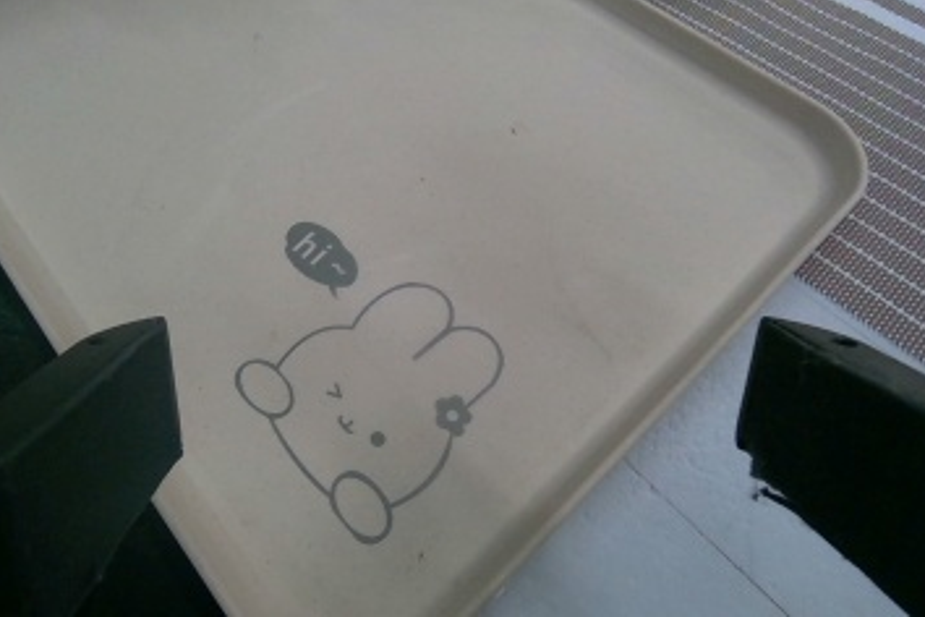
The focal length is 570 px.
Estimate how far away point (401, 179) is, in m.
0.21
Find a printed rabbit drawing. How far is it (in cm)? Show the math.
Pixel: (374, 409)
Endpoints: (297, 465), (474, 327)
Apparent span = √((474 − 297)² + (465 − 327)²) = 224 px
Real span ≈ 7.0 cm
Depth = focal length × real span ÷ apparent span = 570 × 7.0 ÷ 224 = 17.8 cm
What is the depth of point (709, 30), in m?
0.26
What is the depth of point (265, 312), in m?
0.19
